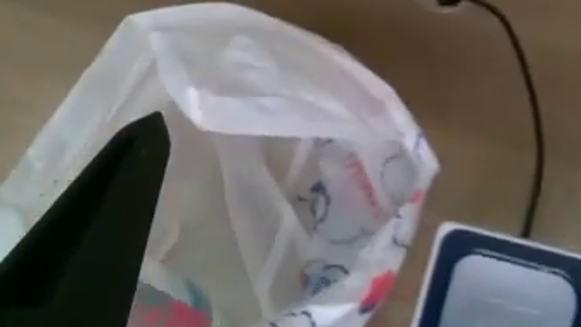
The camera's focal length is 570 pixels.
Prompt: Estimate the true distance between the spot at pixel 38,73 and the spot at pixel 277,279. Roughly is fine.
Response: 32 centimetres

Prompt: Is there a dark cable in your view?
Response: Yes, a dark cable runs down the right side of the view.

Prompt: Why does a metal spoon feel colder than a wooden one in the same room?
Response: Metal conducts heat away from your skin faster than wood does, so it feels colder at the same temperature.

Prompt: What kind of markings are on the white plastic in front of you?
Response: Red and blue printed designs

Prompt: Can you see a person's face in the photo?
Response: No, no face is visible.

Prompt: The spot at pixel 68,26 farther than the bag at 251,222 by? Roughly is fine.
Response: 15 centimetres

